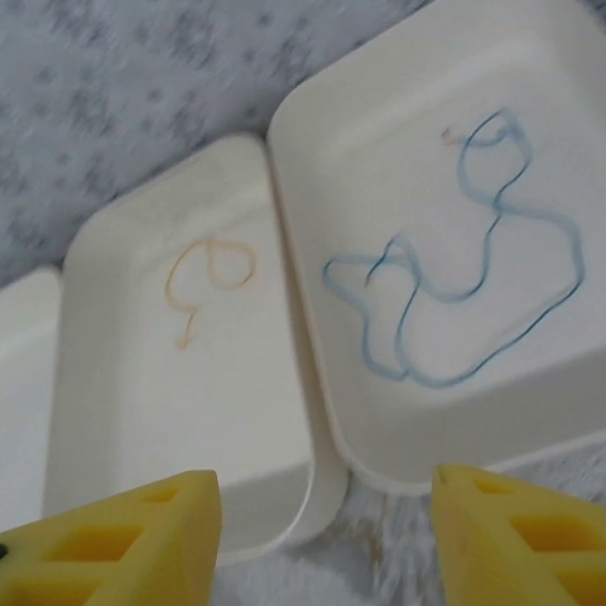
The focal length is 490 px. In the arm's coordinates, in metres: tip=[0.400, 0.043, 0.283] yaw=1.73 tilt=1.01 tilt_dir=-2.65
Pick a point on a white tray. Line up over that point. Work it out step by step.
White tray: pixel (588, 333)
Spot straight below the gripper: (526, 535)
Offset right in the image ≈ 0.065 m
Offset up in the image ≈ 0.119 m
Image right, in the arm's axes = (cos(yaw), sin(yaw)) = (cos(1.73), sin(1.73)) = (-0.159, 0.987)
Image up, in the arm's axes = (-sin(yaw), cos(yaw)) = (-0.987, -0.159)
Move = offset right · image right + offset up · image up = 0.065 · (-0.159, 0.987) + 0.119 · (-0.987, -0.159) = (-0.128, 0.045) m
Target = tip + move = (0.400, 0.043) + (-0.128, 0.045) = (0.272, 0.088) m
Length of the move = √((-0.128)² + 0.045²) = 0.136 m
Lined up to begin with (within 0.02 m)? 0.136 ≥ 0.02, so no
